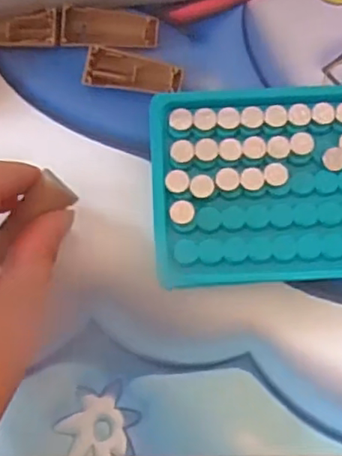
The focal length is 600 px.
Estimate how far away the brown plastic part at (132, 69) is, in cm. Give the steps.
Opposite edges: (85, 63), (181, 83)
Actual size ≈ 5.1 cm
Apparent size = √((181 − 85)² + (83 − 63)²) = 98 px
Depth = focal length × actual size / apparent size = 600 × 5.1 / 98 = 31.2 cm
